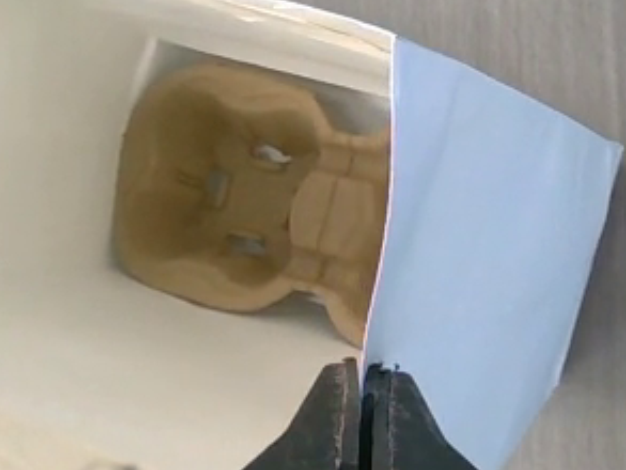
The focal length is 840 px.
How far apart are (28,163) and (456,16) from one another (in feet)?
0.681

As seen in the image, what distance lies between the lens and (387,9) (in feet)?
1.363

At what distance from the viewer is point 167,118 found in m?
0.354

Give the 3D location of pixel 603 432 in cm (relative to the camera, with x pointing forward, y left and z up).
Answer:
(36.6, -13.2, -9.0)

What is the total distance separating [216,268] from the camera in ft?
1.190

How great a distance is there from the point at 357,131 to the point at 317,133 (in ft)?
0.057

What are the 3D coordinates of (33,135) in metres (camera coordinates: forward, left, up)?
(0.315, 0.101, 0.035)

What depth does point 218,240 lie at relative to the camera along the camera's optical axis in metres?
0.372

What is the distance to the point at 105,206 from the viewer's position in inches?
13.92

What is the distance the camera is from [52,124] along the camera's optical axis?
0.321 metres

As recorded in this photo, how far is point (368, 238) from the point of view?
0.346 m

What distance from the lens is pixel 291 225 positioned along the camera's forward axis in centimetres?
35.8

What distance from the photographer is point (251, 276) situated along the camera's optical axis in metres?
0.362

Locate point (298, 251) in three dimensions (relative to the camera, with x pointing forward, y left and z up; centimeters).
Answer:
(35.7, 0.6, -0.7)
